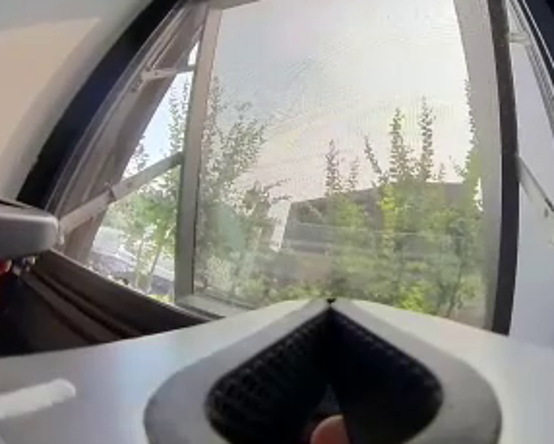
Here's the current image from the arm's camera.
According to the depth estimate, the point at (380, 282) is 0.53 m from the camera.
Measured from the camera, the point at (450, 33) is 0.42 m away.
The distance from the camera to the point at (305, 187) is 0.59 m.
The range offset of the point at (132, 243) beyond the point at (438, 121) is 0.16 m.
